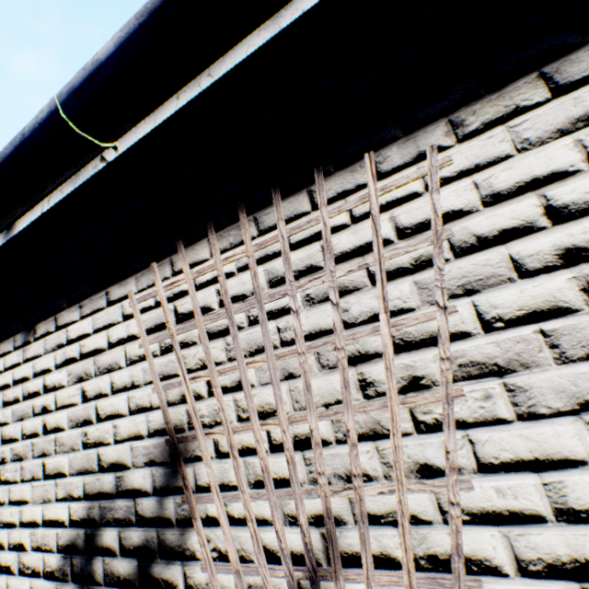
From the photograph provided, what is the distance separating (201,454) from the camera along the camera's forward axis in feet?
3.96

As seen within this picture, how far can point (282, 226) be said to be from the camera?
1.15 meters

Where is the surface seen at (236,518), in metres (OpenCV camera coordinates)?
(-0.22, 0.83, 1.09)

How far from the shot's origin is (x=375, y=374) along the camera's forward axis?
0.95m

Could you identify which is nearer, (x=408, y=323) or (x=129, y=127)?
(x=408, y=323)

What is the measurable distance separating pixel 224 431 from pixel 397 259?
2.99 feet

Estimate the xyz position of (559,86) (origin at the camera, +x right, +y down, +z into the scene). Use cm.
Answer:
(75, -59, 84)

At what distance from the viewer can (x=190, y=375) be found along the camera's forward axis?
1.29 m

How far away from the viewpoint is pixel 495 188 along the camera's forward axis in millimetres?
873

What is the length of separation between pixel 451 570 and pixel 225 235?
1.35m

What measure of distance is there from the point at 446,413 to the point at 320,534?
1.88 feet

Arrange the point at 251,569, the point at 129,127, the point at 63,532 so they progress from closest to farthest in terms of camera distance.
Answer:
the point at 251,569
the point at 129,127
the point at 63,532

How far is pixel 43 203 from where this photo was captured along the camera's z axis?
181 centimetres

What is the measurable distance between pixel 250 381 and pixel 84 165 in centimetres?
143

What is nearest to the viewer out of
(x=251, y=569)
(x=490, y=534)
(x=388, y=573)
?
(x=490, y=534)

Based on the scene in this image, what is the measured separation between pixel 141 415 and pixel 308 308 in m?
0.98

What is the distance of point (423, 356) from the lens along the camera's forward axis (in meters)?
0.89

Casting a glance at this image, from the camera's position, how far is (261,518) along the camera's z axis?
1.05 m

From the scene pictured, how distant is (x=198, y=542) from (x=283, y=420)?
0.64 m

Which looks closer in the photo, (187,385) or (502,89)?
(502,89)

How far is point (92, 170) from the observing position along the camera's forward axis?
1607 millimetres

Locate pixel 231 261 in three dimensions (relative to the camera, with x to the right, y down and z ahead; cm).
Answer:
(-27, -14, 126)

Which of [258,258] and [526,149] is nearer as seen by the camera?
[526,149]
